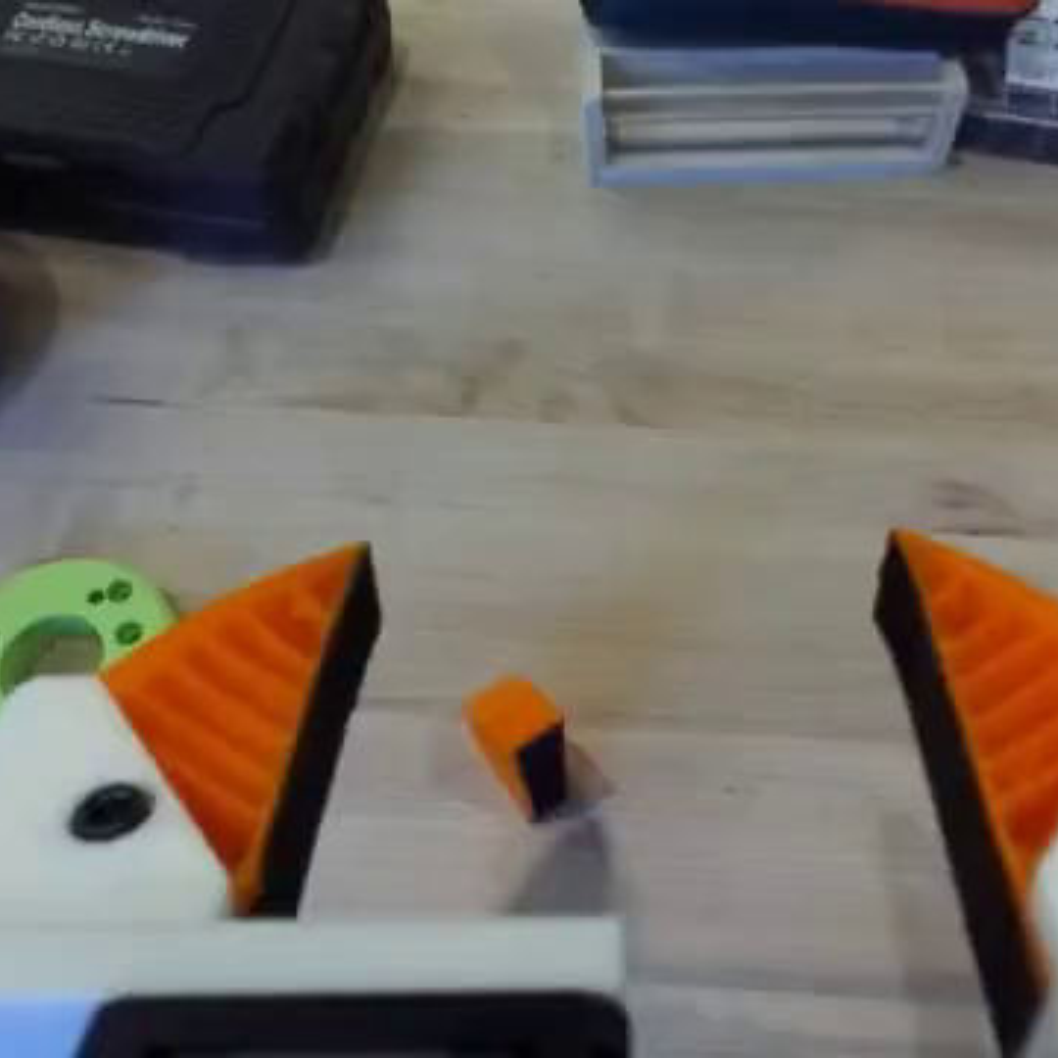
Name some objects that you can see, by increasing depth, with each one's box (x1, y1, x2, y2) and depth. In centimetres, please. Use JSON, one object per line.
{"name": "small orange block", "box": [464, 676, 570, 820], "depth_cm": 32.2}
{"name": "clear plastic box", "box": [585, 35, 967, 185], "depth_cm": 52.3}

